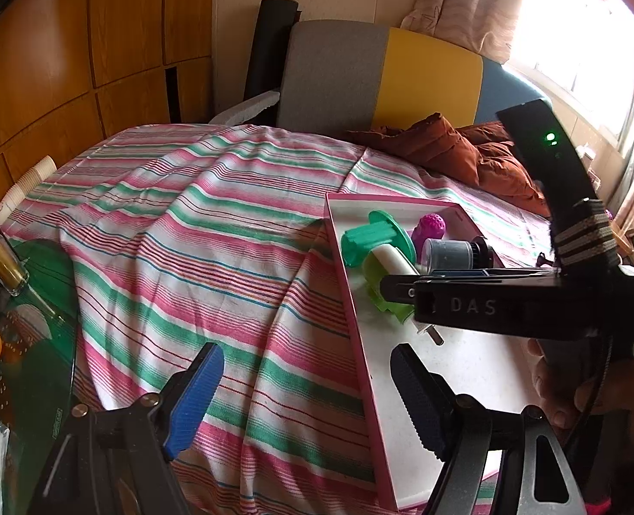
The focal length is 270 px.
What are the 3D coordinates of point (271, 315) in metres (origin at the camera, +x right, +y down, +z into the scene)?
(-0.036, 0.047, 0.209)

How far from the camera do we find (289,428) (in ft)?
0.477

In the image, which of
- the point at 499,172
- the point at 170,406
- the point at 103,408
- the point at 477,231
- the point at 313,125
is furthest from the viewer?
the point at 313,125

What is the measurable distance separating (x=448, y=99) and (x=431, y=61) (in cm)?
15.6

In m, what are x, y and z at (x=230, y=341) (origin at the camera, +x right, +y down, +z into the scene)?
(-0.065, 0.064, 0.187)

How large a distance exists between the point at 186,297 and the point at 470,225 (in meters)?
0.326

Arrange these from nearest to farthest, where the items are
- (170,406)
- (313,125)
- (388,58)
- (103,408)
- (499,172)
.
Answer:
(170,406) < (103,408) < (499,172) < (388,58) < (313,125)

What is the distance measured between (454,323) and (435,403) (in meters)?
0.035

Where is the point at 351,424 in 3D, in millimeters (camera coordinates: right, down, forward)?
(24, 110, 151)

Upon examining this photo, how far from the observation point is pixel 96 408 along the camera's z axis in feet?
0.418

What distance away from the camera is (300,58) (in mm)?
794

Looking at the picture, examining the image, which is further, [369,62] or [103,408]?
[369,62]

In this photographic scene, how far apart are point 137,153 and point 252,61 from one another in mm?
761

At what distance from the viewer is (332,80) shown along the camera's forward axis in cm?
82.1

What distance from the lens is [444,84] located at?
2.373 ft

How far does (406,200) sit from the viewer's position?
1.003ft

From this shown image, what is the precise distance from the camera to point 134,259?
22.9 centimetres

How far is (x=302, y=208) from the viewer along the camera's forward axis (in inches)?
12.48

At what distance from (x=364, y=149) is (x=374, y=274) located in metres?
0.351

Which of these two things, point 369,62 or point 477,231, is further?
point 369,62

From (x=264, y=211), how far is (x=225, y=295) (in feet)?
0.411

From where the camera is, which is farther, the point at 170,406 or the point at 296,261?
the point at 296,261

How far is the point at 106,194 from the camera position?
31.2 cm
